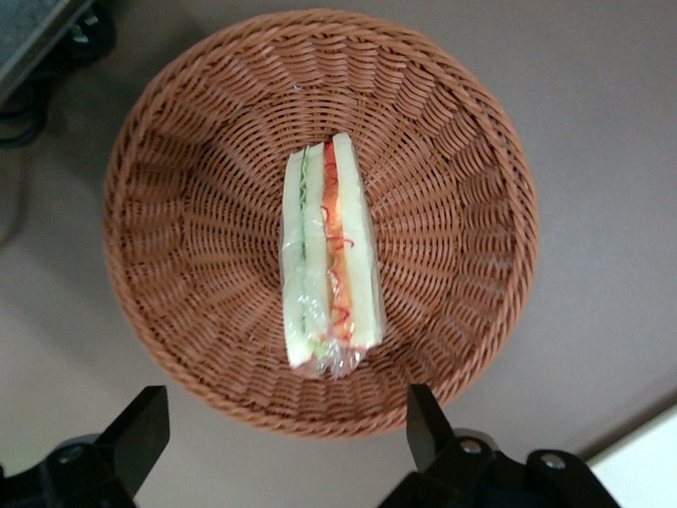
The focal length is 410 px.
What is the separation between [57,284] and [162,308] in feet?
0.395

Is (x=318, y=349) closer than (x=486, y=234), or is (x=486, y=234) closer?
(x=318, y=349)

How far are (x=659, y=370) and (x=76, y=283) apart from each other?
1.639ft

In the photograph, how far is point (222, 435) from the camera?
38.3 centimetres

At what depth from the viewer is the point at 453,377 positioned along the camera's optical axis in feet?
0.937

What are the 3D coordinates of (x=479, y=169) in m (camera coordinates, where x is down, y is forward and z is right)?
(-0.060, 0.272, 0.092)

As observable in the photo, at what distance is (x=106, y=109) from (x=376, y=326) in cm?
27.0

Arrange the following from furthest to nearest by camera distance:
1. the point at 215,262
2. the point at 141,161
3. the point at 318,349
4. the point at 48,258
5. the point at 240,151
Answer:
the point at 48,258
the point at 215,262
the point at 240,151
the point at 141,161
the point at 318,349

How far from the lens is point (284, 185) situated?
27.2cm

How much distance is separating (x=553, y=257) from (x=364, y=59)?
0.207 meters

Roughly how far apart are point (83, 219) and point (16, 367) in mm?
164

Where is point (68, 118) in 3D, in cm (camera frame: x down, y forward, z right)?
(-11.1, 31.8, -21.4)

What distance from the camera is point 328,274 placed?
224mm

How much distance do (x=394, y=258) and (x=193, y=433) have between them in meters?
0.255

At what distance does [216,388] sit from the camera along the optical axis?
312 mm

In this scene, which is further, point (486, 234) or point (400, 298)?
point (400, 298)

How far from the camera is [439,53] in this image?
24.0 cm

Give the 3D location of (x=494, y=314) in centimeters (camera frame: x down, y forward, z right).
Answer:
(3.8, 27.9, 10.4)

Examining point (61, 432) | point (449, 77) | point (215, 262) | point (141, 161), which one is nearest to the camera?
point (449, 77)

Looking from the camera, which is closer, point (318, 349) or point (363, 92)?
point (318, 349)

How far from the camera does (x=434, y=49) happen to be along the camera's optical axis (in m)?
0.240

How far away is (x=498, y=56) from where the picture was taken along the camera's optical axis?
28.9 cm

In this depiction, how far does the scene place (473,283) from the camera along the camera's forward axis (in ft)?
0.986
